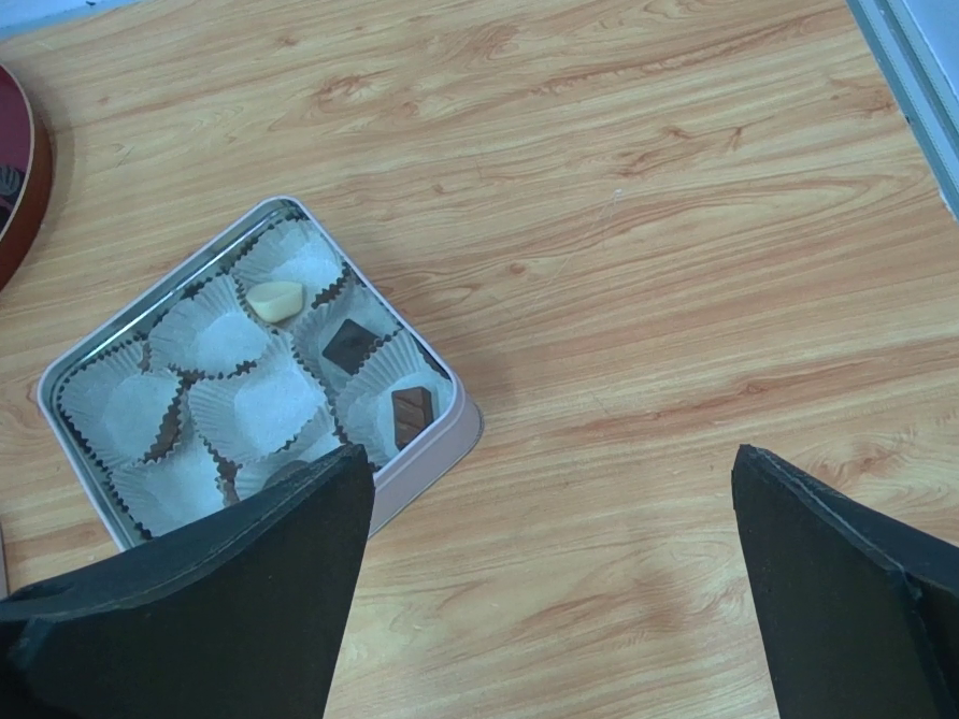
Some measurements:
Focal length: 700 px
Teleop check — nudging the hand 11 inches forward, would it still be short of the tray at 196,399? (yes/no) No.
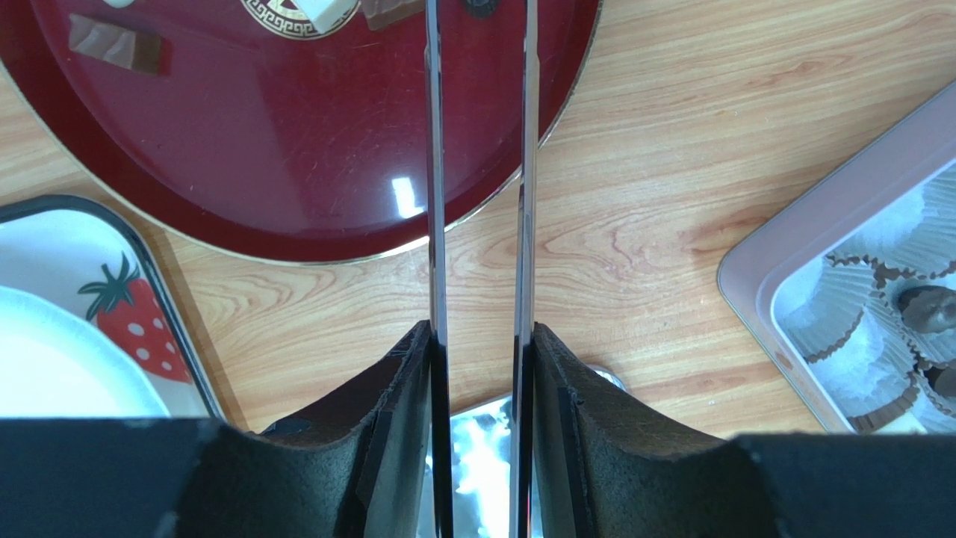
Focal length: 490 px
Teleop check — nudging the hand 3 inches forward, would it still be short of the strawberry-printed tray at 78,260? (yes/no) Yes.
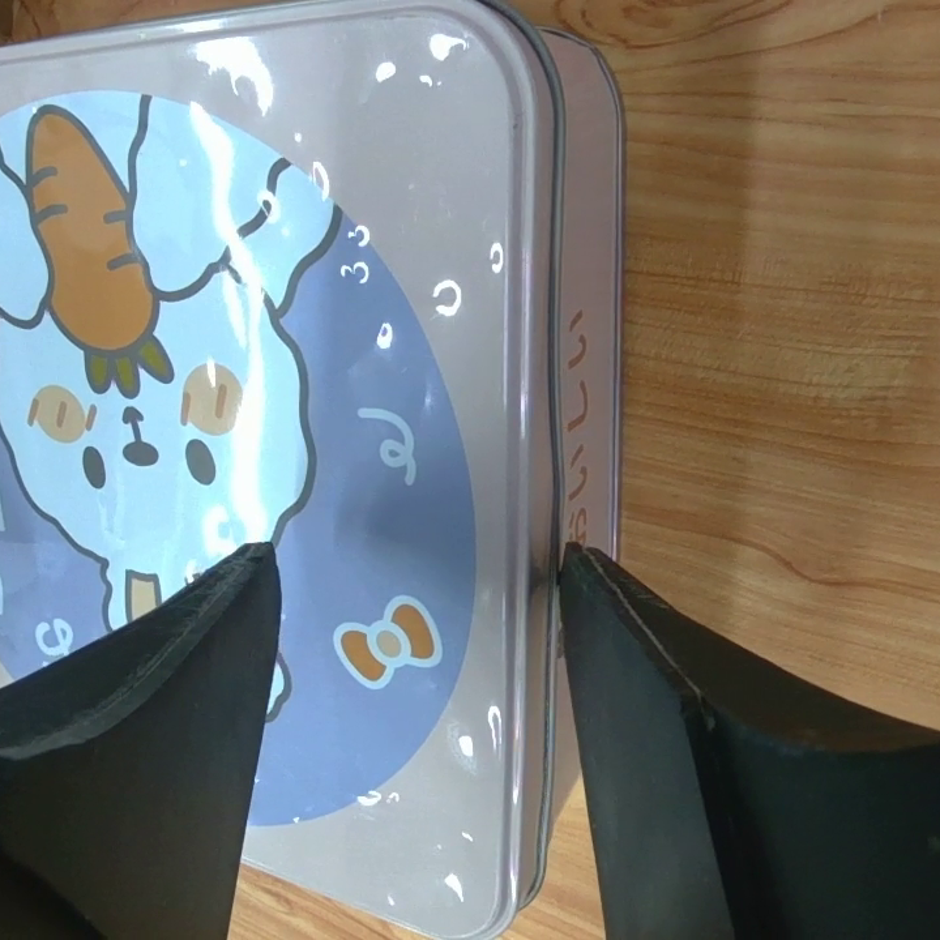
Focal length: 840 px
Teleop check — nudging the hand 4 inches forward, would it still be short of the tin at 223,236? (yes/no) No.
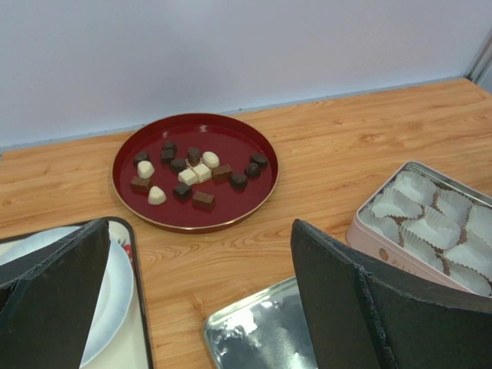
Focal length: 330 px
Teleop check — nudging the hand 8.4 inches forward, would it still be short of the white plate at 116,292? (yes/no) No.
